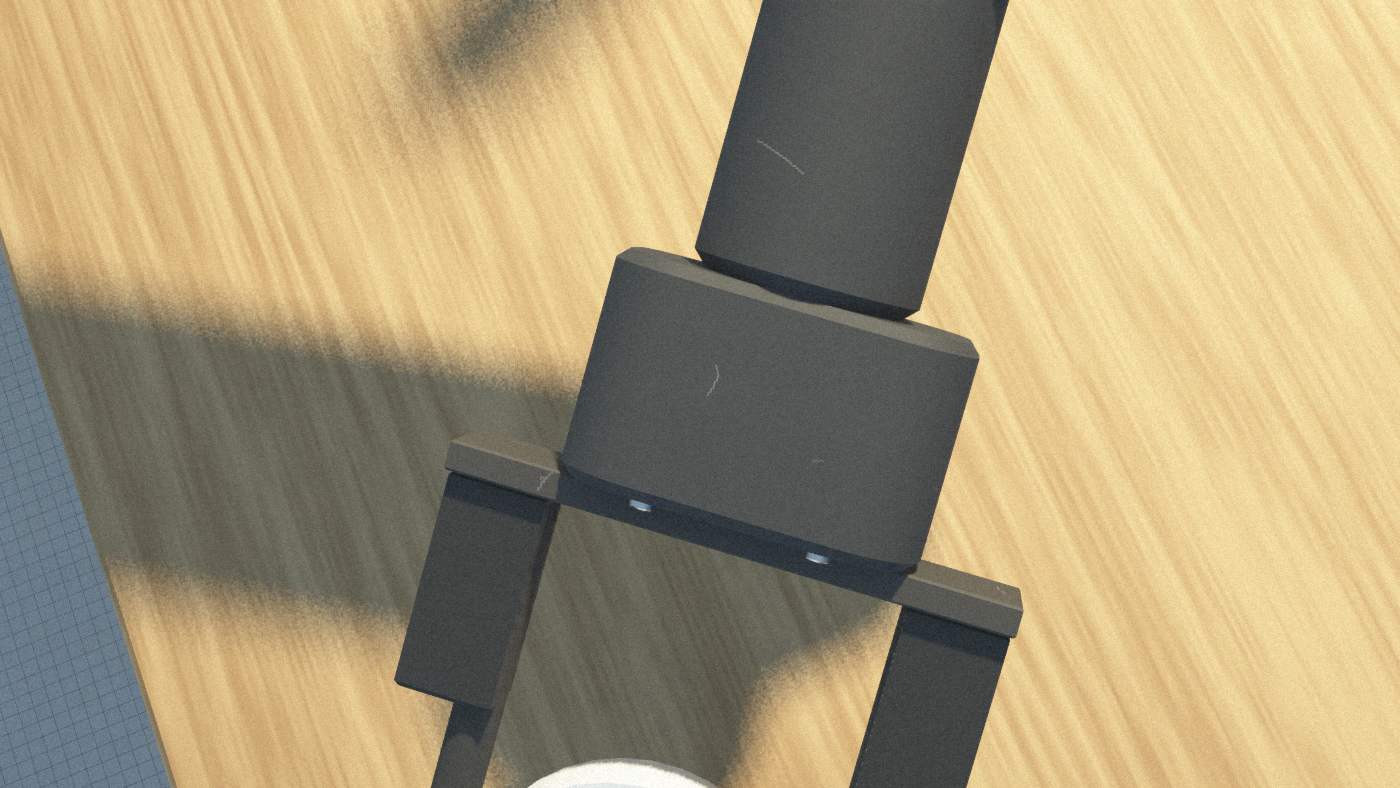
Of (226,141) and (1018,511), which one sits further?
(226,141)

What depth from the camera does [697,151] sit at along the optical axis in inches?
21.63

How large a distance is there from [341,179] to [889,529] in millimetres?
245

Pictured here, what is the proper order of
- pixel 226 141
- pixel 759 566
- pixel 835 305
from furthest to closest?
pixel 226 141
pixel 759 566
pixel 835 305

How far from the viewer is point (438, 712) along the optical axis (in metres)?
0.50

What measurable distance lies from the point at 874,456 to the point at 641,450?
0.04 m

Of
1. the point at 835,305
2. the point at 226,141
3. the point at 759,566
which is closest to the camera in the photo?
the point at 835,305

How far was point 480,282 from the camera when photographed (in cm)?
54.0

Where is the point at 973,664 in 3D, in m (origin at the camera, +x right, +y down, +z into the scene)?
(0.051, 0.050, 0.375)

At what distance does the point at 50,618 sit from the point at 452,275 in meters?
1.02

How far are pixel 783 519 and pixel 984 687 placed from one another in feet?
0.17

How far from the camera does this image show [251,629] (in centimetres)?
51.2

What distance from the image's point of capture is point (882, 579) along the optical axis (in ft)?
1.22

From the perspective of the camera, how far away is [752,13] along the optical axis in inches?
22.14

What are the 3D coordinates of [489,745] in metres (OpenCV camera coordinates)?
(-0.041, 0.069, 0.394)

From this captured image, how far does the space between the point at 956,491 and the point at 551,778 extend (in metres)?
0.16

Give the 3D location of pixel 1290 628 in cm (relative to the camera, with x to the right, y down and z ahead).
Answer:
(14.6, 5.8, 49.9)

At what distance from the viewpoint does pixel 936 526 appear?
0.51m

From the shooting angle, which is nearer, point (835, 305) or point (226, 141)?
point (835, 305)

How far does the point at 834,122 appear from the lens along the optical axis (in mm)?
358

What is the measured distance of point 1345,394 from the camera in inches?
20.37

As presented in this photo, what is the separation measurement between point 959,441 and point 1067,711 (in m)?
0.07
